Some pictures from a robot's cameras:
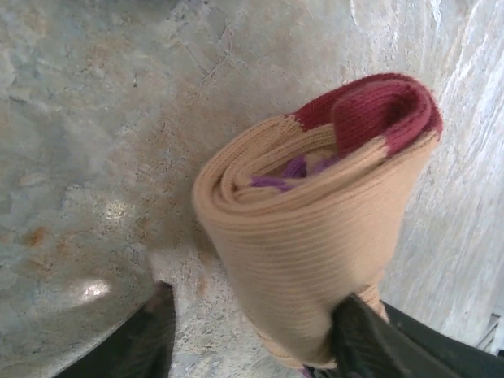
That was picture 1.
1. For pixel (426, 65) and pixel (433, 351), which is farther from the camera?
pixel (426, 65)
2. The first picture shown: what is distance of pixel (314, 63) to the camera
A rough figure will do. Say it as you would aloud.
twelve centimetres
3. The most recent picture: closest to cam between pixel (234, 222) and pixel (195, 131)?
pixel (234, 222)
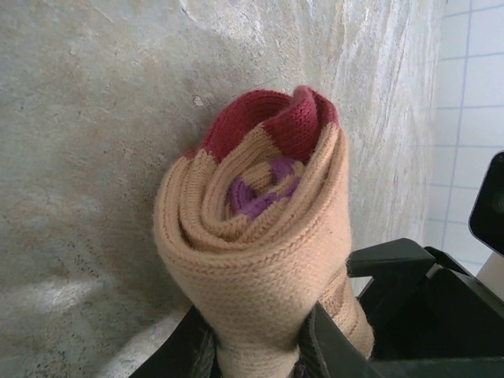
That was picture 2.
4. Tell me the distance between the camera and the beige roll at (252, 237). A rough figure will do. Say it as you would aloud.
seven centimetres
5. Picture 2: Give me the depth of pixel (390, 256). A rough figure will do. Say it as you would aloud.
fourteen centimetres
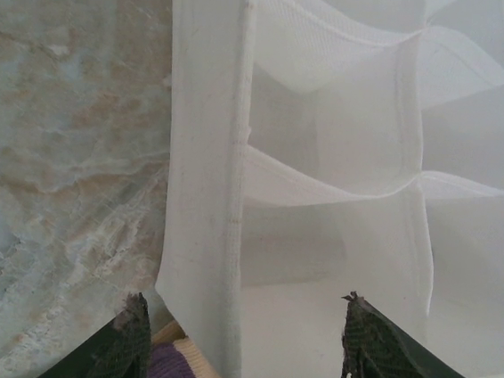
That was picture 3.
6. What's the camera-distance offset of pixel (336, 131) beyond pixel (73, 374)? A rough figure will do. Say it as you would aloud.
thirteen centimetres
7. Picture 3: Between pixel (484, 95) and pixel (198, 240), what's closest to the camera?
pixel (198, 240)
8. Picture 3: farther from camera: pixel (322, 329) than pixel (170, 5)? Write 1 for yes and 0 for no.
0
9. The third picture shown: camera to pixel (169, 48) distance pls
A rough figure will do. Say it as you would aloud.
nineteen centimetres
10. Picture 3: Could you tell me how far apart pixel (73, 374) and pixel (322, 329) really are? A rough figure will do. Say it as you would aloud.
ten centimetres
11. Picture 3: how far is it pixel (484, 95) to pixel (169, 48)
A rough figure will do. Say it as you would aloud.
seventeen centimetres
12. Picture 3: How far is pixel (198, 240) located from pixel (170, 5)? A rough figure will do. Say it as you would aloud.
fourteen centimetres
